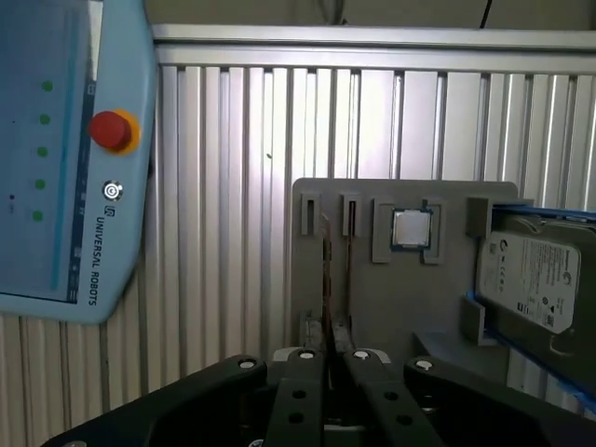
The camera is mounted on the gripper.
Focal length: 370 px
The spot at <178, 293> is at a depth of 14 inches.
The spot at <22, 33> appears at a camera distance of 12 inches.
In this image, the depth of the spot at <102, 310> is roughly 13 inches.
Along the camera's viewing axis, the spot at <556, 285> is 9 inches out.
